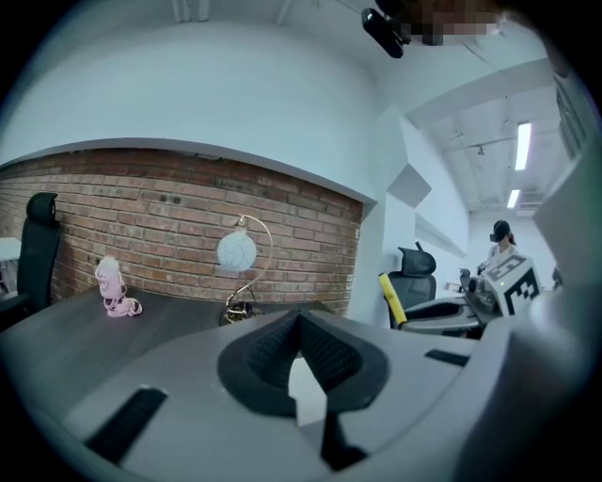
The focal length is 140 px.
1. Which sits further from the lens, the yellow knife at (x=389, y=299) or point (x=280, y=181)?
Point (x=280, y=181).
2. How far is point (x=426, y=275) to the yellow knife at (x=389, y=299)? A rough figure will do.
879 mm.
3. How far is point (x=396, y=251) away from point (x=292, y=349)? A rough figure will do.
941 mm.
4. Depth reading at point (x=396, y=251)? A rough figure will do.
804 mm.
